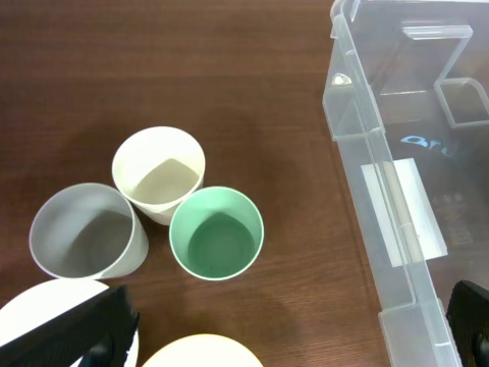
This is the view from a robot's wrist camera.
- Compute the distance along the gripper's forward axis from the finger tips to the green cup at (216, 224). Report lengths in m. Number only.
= 0.220
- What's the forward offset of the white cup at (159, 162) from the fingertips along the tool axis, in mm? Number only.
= 241
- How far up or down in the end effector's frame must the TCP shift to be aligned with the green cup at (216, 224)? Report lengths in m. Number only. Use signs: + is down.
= 0.117
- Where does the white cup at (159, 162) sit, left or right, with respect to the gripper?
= left
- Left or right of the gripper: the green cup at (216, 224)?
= left
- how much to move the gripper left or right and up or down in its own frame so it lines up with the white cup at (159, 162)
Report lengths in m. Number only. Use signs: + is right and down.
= [-0.138, 0.056]
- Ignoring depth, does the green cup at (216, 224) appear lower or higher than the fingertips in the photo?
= higher
